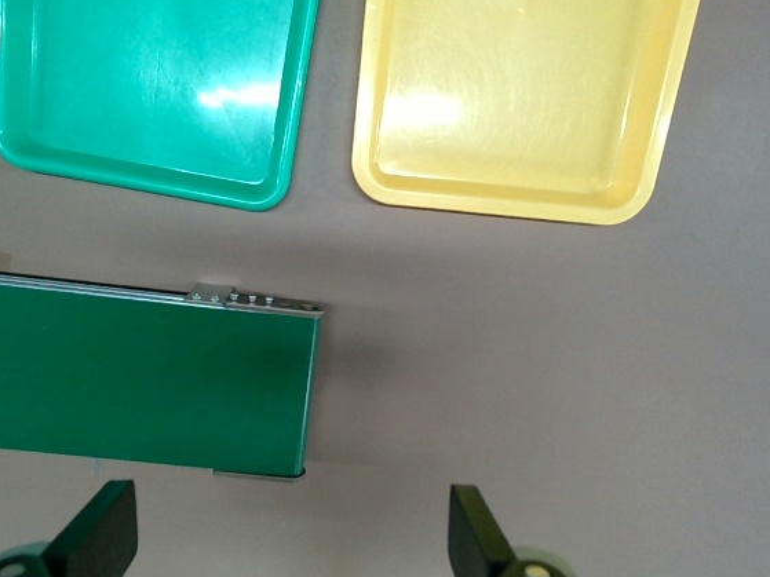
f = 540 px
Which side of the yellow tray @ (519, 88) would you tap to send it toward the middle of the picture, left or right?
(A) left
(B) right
B

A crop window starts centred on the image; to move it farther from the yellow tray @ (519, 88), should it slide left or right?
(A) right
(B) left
B

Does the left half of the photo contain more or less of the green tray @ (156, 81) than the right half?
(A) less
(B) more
B

